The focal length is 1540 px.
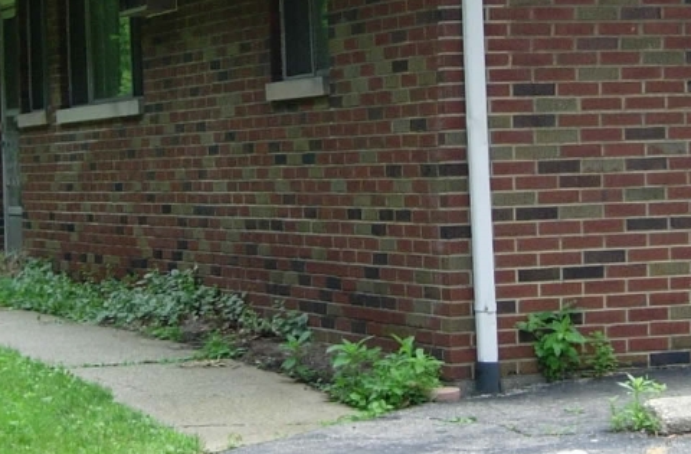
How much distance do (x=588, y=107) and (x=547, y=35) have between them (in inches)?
18.3

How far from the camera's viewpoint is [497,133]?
27.9ft

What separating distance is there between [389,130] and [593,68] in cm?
121

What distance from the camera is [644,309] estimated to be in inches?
345

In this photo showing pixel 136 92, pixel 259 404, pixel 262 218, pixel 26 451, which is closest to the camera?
pixel 26 451

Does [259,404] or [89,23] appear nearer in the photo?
[259,404]

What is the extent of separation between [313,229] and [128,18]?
3.44 metres

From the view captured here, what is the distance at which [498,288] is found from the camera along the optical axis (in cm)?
852

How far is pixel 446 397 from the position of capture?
8231 millimetres

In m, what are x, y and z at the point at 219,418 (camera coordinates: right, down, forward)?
(-0.65, 0.99, 8.00)

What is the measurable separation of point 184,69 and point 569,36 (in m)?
3.70

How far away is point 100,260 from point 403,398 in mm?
5438

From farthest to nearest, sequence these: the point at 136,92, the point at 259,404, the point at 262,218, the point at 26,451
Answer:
the point at 136,92 > the point at 262,218 > the point at 259,404 > the point at 26,451

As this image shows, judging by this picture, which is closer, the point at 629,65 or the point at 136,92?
the point at 629,65

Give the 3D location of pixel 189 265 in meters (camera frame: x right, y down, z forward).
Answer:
(-1.16, 0.29, 11.49)

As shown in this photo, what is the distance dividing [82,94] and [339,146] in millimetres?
4738

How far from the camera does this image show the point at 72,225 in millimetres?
13555

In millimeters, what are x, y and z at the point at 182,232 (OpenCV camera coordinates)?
(-1231, 43, 11600)

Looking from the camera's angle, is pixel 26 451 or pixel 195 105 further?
pixel 195 105

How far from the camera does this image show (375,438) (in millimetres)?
7421

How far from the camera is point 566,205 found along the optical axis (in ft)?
28.3

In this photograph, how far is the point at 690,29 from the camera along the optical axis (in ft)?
29.0

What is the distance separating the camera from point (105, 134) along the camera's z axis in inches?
507
